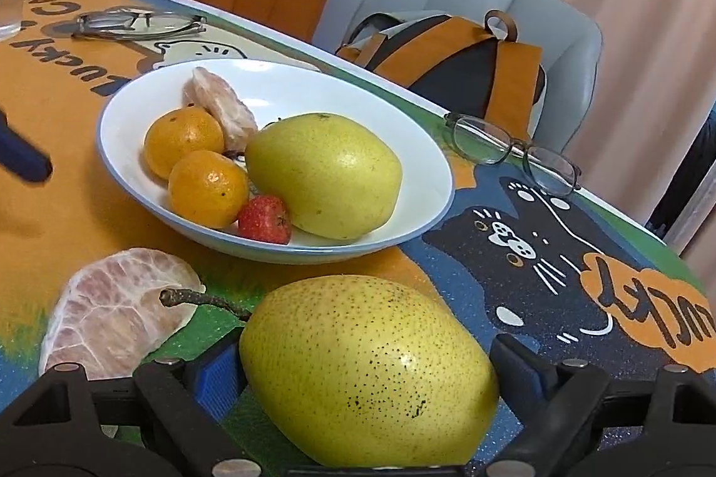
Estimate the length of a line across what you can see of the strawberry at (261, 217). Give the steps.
Real size: about 2.4 cm
Edges: (238, 214), (289, 222)
Size in pixels = sqrt((289 - 238)^2 + (222 - 214)^2) = 52 px
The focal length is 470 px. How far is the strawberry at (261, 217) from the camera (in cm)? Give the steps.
Depth = focal length * real size / size in pixels = 470 * 2.4 / 52 = 21.7 cm
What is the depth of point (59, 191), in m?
0.22
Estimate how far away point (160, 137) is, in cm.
22.4
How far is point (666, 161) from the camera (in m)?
1.27
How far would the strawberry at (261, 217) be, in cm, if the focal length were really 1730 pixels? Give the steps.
Depth = focal length * real size / size in pixels = 1730 * 2.4 / 52 = 79.8 cm
